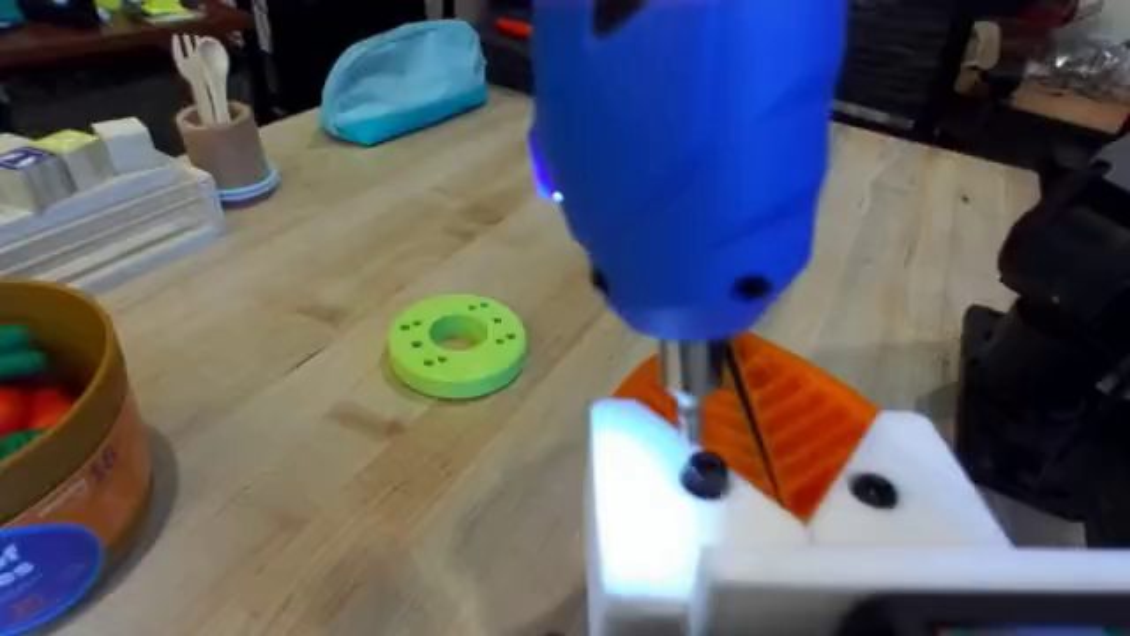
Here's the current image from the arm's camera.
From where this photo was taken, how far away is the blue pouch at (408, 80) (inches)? 27.3 inches
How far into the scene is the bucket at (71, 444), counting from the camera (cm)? 23.8 centimetres
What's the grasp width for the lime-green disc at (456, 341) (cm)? 8.5 centimetres
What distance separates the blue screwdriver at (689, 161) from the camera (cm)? 8.8 centimetres
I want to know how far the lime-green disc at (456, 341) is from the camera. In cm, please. 43.2 centimetres
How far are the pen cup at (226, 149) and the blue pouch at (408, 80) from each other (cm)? 23.2 centimetres
